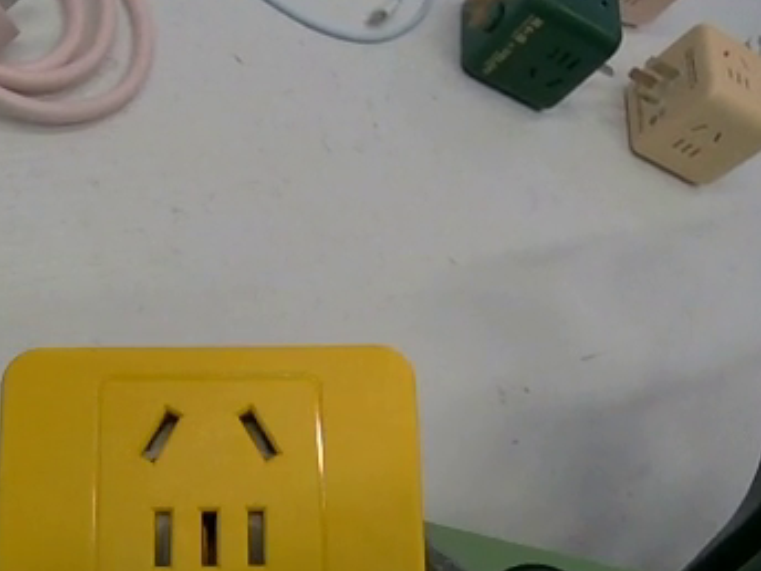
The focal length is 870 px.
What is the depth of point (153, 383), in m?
0.118
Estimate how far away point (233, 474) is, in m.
0.115
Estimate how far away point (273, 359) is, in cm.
11.9
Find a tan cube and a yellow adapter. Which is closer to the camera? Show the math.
Tan cube: at (706, 98), depth ≈ 44.2 cm
Yellow adapter: at (209, 552), depth ≈ 11.5 cm
Comparison: 11.5 < 44.2
Answer: yellow adapter
